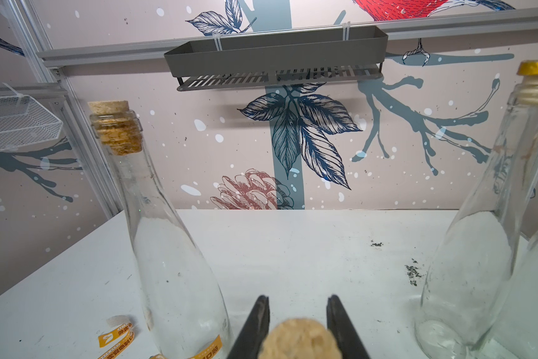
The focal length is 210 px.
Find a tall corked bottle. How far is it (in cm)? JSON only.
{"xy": [181, 296], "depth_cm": 20.1}
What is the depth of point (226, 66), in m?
0.38
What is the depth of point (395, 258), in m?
0.45
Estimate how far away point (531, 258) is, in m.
0.22
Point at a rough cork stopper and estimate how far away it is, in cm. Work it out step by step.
Position in the image: (300, 352)
Edges: (261, 347), (337, 347)
Size in pixels = 337 - 261 = 76 px
True size: about 2.4 cm
Distance from the camera = focal length * true size / size in pixels = 210 * 2.4 / 76 = 6.6 cm
